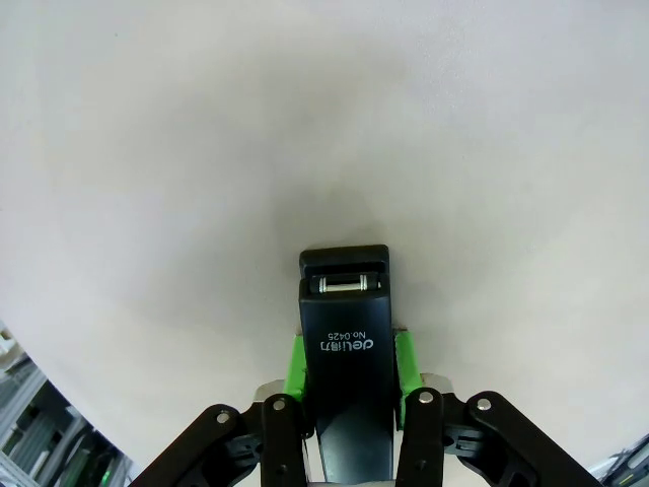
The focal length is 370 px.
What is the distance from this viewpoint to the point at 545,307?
5.74 inches

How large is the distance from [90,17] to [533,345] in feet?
0.80

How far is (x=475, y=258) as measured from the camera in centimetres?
13.8

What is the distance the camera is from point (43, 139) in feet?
0.41

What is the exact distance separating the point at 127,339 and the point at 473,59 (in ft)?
0.66

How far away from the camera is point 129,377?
0.609 ft

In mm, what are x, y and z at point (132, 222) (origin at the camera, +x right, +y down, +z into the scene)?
(-82, -11, 141)

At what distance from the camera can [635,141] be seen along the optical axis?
0.356ft

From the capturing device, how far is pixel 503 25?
0.10 m

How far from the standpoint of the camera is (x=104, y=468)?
1.24 meters

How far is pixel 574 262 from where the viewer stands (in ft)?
0.44

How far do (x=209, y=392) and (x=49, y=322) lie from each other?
0.11 metres

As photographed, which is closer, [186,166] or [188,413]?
[186,166]

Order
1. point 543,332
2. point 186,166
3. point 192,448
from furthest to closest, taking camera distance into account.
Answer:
point 543,332 > point 186,166 > point 192,448

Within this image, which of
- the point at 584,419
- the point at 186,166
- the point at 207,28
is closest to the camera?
the point at 207,28

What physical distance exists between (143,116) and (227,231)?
5.6 cm

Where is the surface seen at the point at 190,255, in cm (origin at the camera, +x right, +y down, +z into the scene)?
(-5.6, 0.2, 14.5)

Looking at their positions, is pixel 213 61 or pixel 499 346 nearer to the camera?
pixel 213 61

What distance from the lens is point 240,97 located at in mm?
117

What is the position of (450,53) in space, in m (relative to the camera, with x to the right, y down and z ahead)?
(0.042, -0.065, 0.105)

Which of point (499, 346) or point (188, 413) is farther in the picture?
point (188, 413)

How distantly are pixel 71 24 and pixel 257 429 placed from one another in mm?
167

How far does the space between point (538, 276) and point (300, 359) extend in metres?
0.10
